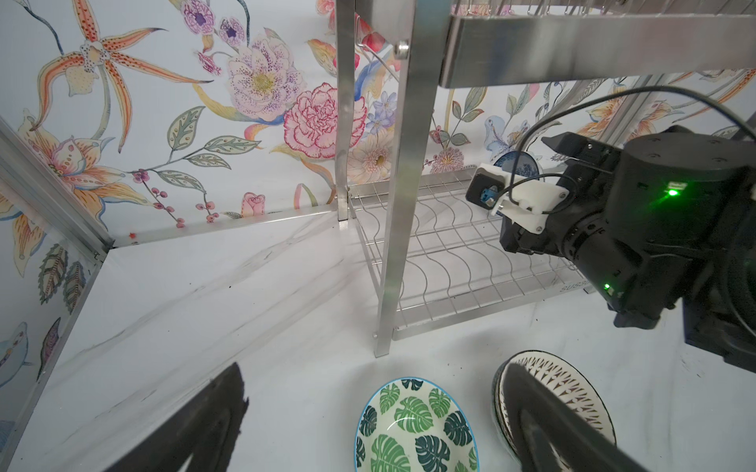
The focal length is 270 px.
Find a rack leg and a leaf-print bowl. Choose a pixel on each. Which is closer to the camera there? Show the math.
Rack leg: at (421, 66), depth ≈ 13.5 cm
Leaf-print bowl: at (413, 435), depth ≈ 30.5 cm
Comparison: 13.5 < 30.5
Closer: rack leg
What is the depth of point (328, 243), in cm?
50.6
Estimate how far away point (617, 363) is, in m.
0.38
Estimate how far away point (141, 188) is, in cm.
46.9
